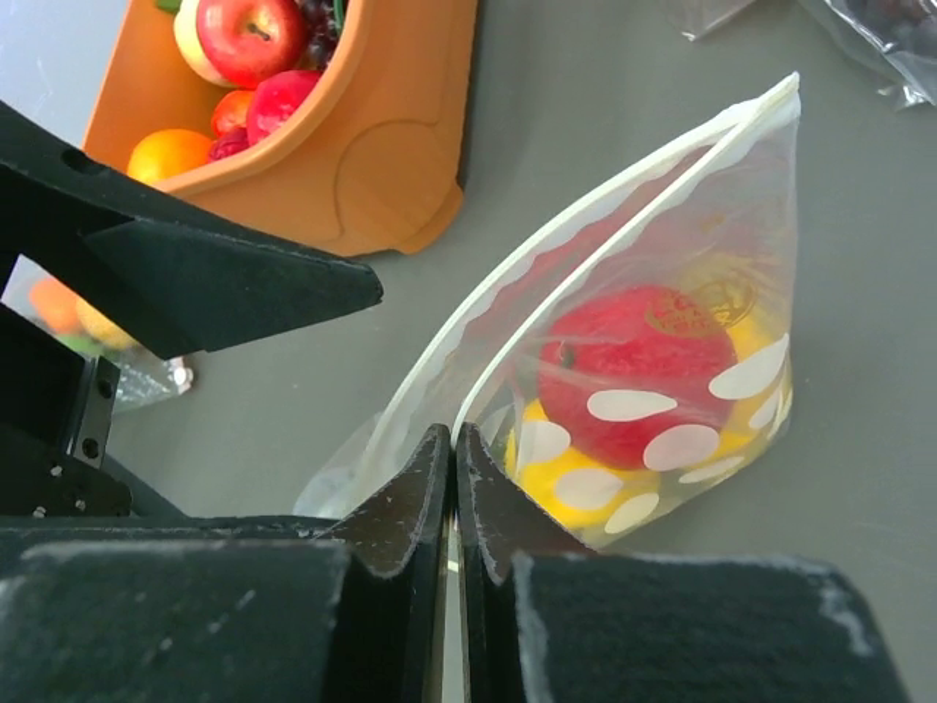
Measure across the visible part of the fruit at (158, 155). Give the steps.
True size: about 6.0 cm
Edges: (127, 167), (208, 138)
Apparent size = sqrt((208 - 127)^2 + (167 - 138)^2) = 86 px
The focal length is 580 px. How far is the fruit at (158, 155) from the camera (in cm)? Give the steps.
Distance from the camera = focal length * true size / apparent size = 580 * 6.0 / 86 = 40.5 cm
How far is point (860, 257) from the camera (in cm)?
30.9
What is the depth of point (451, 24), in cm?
43.6
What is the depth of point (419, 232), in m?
0.44
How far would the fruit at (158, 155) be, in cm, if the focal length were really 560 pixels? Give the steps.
Distance from the camera = focal length * true size / apparent size = 560 * 6.0 / 86 = 39.1 cm
